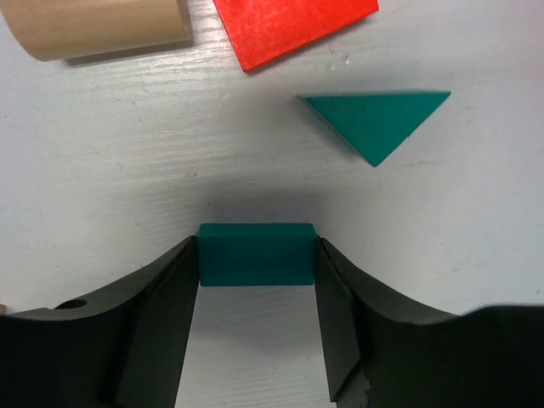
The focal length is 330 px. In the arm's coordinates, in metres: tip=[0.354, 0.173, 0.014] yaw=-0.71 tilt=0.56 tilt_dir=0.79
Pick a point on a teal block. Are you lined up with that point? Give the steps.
Teal block: pixel (239, 254)
Going straight down, the gripper lands at: (258, 246)
Error right in the image ≈ -0.008 m
Error up in the image ≈ 0.001 m
Image right, in the arm's axes = (cos(yaw), sin(yaw)) = (cos(-0.71), sin(-0.71)) = (0.758, -0.652)
Image up, in the arm's axes = (-sin(yaw), cos(yaw)) = (0.652, 0.758)
Move = error right × image right + error up × image up = -0.008 × (0.758, -0.652) + 0.001 × (0.652, 0.758) = (-0.005, 0.006) m
Target = tip + move = (0.354, 0.173) + (-0.005, 0.006) = (0.349, 0.179) m
Distance to move = √((-0.005)² + 0.006²) = 0.008 m
Lined up (within 0.02 m)? 0.008 < 0.02, so yes
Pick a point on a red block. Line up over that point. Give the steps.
Red block: pixel (265, 29)
Going straight down, the gripper lands at: (258, 246)
Error right in the image ≈ 0.004 m
Error up in the image ≈ 0.085 m
Image right, in the arm's axes = (cos(yaw), sin(yaw)) = (cos(-0.71), sin(-0.71)) = (0.758, -0.652)
Image up, in the arm's axes = (-sin(yaw), cos(yaw)) = (0.652, 0.758)
Move = error right × image right + error up × image up = 0.004 × (0.758, -0.652) + 0.085 × (0.652, 0.758) = (0.058, 0.062) m
Target = tip + move = (0.354, 0.173) + (0.058, 0.062) = (0.412, 0.235) m
Distance to move = √(0.058² + 0.062²) = 0.085 m
Lined up already (within 0.02 m)? 0.085 ≥ 0.02, so no
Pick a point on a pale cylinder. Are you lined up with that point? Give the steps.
Pale cylinder: pixel (52, 29)
Going straight down, the gripper lands at: (258, 246)
Error right in the image ≈ -0.060 m
Error up in the image ≈ 0.083 m
Image right, in the arm's axes = (cos(yaw), sin(yaw)) = (cos(-0.71), sin(-0.71)) = (0.758, -0.652)
Image up, in the arm's axes = (-sin(yaw), cos(yaw)) = (0.652, 0.758)
Move = error right × image right + error up × image up = -0.060 × (0.758, -0.652) + 0.083 × (0.652, 0.758) = (0.009, 0.102) m
Target = tip + move = (0.354, 0.173) + (0.009, 0.102) = (0.363, 0.275) m
Distance to move = √(0.009² + 0.102²) = 0.102 m
Lined up (within 0.02 m)? 0.102 ≥ 0.02, so no
